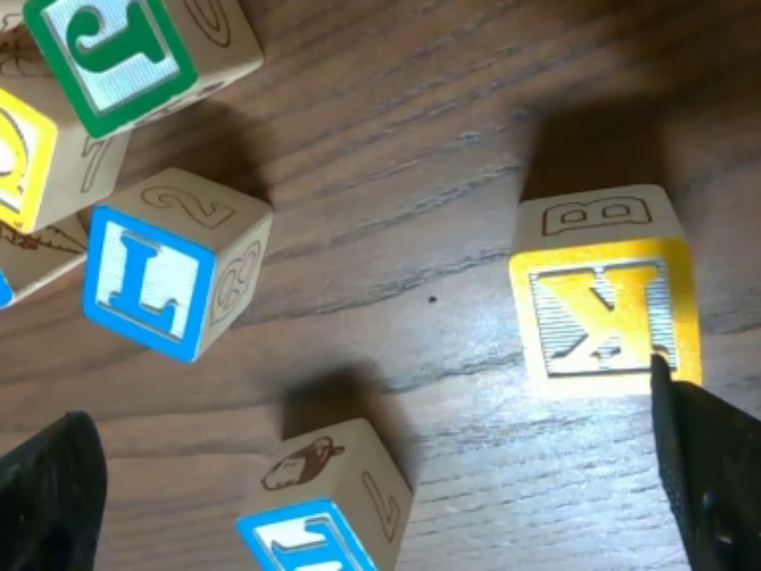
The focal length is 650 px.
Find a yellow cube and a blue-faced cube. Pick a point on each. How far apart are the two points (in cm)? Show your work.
Yellow cube: at (605, 312), depth ≈ 11.3 cm
Blue-faced cube: at (327, 500), depth ≈ 14.6 cm
Offset in the image plane ≈ 7.0 cm
Depth offset = 14.6 − 11.3 = 3.3 cm
Distance = √(offset in the image plane² + depth offset²) = √(7.0² + 3.3²) = 7.7 cm
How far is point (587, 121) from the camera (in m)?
0.132
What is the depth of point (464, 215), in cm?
14.6
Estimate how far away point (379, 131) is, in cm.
14.5
